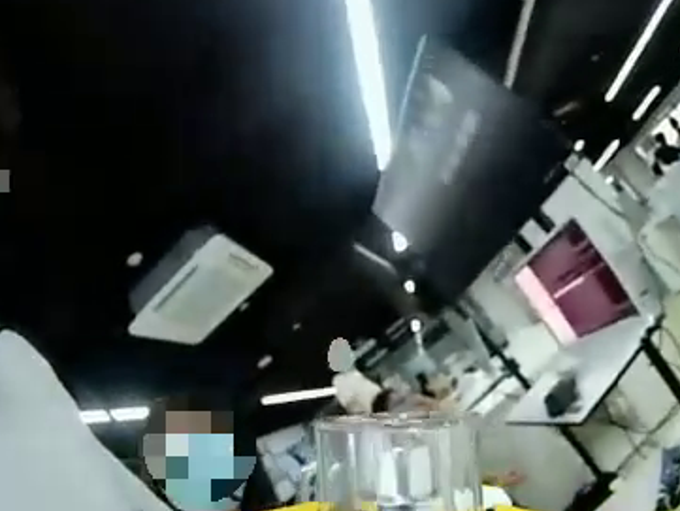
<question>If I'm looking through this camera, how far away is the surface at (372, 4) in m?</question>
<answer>1.74 metres.</answer>
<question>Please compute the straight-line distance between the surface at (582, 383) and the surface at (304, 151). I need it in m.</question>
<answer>2.48 metres.</answer>
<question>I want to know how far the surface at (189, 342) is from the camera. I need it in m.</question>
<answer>3.20 metres.</answer>
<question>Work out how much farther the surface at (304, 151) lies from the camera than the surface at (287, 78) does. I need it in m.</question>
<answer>0.54 metres.</answer>
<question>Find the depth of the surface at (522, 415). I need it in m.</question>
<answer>0.71 metres.</answer>
